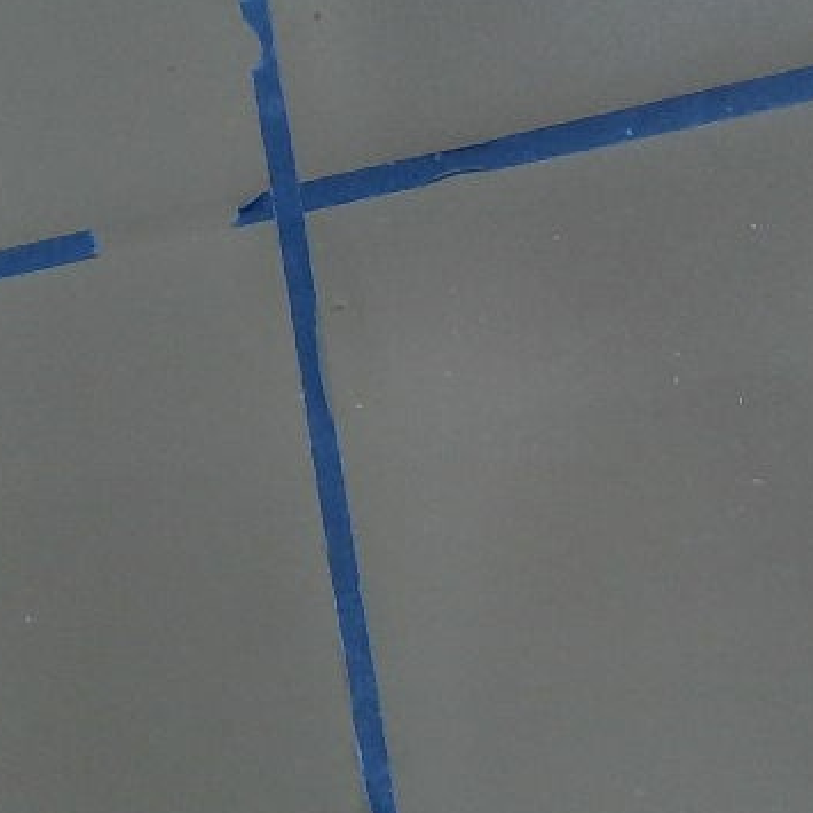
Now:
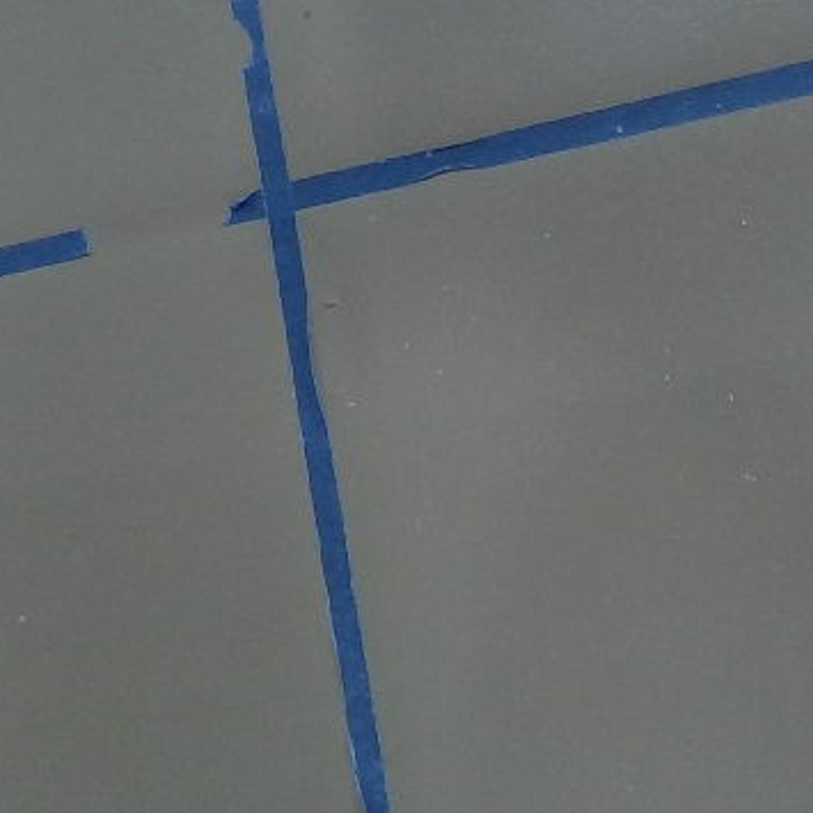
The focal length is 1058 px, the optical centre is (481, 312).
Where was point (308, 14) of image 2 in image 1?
[317, 16]
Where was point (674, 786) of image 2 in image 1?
[683, 791]
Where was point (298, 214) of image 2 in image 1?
[307, 215]
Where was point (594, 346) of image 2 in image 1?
[604, 349]
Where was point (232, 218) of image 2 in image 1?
[240, 219]
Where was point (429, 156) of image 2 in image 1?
[439, 158]
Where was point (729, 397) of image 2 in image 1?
[739, 400]
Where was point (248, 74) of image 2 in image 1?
[257, 75]
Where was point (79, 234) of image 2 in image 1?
[86, 235]
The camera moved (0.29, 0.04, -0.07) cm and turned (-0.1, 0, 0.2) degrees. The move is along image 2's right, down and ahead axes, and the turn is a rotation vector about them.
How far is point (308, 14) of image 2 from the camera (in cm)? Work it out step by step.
Same point in image 1: (317, 16)
Lens distortion: small
Without the rotation = (317, 16) rotated by (0.1, 0, -0.2) degrees = (316, 15)
Parallax in x = 316 − 308 = 8 px, too small to triangulate
Estimated depth ≈ 34.7 cm
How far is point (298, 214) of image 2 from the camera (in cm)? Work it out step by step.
Same point in image 1: (307, 215)
Lens distortion: small
Without the rotation = (307, 215) rotated by (0.1, 0, -0.2) degrees = (307, 214)
Parallax in x = 307 − 298 = 9 px, too small to triangulate
Estimated depth ≈ 34.7 cm
